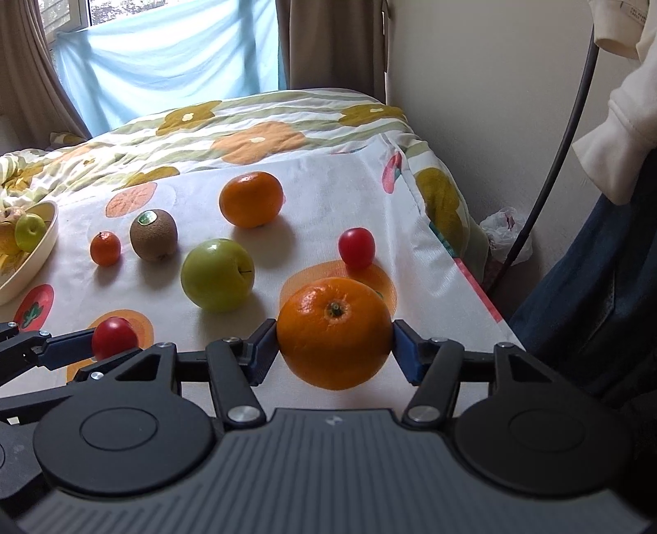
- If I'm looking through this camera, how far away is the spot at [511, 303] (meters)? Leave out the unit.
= 0.780
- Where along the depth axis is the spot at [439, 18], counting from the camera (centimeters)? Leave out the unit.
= 76.2
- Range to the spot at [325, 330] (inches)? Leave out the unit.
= 4.6
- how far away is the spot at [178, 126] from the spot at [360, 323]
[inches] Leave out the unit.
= 47.5
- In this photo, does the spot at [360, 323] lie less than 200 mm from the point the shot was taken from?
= yes
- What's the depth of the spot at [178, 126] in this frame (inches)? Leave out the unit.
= 40.2
